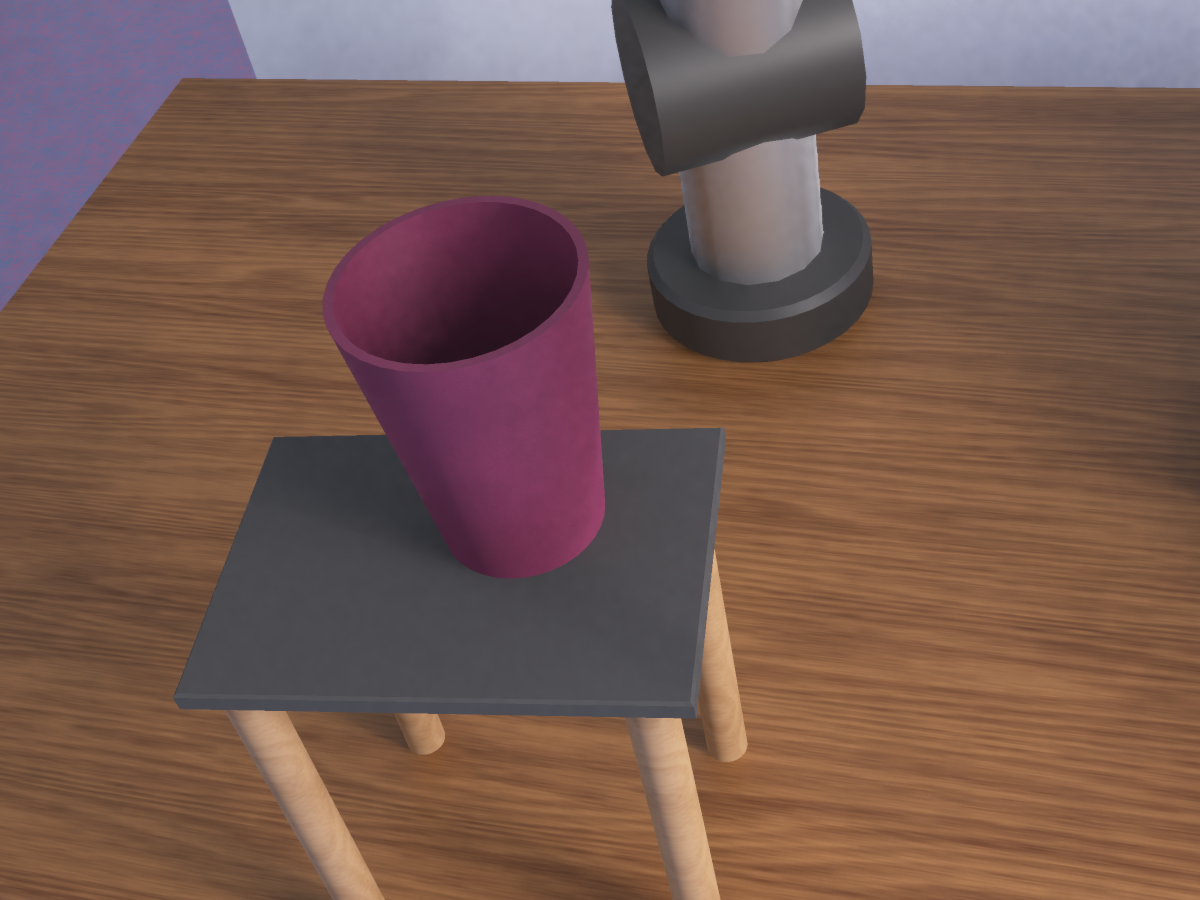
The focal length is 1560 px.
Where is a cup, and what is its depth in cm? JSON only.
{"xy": [498, 409], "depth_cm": 42.9}
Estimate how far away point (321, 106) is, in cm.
104.8
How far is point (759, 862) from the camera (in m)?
0.60
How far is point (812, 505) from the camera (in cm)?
72.7
